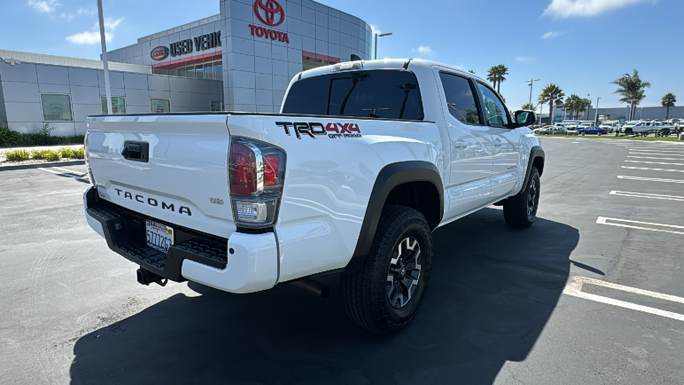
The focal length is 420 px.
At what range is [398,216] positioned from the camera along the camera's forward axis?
2.85 meters

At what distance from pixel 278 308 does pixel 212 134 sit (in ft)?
5.62

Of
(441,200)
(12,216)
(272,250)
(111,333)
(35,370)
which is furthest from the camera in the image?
(12,216)

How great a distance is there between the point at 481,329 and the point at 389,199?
1128mm

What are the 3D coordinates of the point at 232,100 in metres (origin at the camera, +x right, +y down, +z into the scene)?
(-5.63, -4.73, 21.18)

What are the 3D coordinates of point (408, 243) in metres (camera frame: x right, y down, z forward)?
(0.47, 0.36, 3.05)

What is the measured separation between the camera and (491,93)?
4938 millimetres

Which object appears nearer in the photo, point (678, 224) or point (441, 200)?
point (441, 200)

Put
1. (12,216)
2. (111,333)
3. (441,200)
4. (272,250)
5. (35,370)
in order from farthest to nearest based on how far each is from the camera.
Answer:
(12,216) > (441,200) > (111,333) > (35,370) > (272,250)

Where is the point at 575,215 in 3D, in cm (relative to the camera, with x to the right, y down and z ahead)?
(365, 35, 686)

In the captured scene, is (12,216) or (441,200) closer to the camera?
(441,200)

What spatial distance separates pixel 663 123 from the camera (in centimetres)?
5378

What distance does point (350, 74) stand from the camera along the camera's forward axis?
13.0ft

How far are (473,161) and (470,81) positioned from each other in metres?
0.89

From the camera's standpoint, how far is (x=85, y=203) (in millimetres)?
3182

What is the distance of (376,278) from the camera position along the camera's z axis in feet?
8.73

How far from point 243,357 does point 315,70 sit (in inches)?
109

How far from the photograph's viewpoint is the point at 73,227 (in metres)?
5.59

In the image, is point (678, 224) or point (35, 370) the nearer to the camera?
point (35, 370)

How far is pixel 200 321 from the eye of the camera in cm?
306

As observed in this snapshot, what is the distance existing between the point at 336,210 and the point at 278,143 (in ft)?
1.78

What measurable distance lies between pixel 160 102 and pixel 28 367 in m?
23.9

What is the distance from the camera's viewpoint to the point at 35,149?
15973 mm
